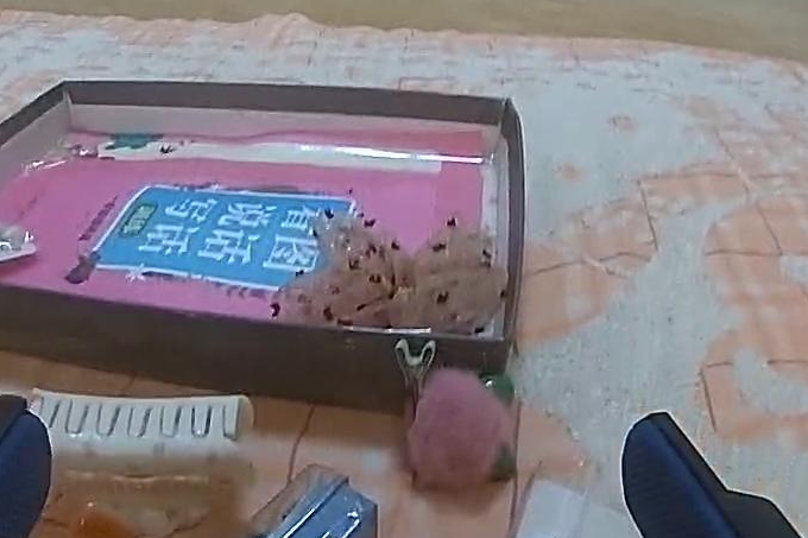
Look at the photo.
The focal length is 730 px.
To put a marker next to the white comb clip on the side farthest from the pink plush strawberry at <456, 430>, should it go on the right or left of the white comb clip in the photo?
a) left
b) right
a) left
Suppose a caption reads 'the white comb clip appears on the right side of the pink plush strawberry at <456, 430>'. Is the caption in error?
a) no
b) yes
b) yes
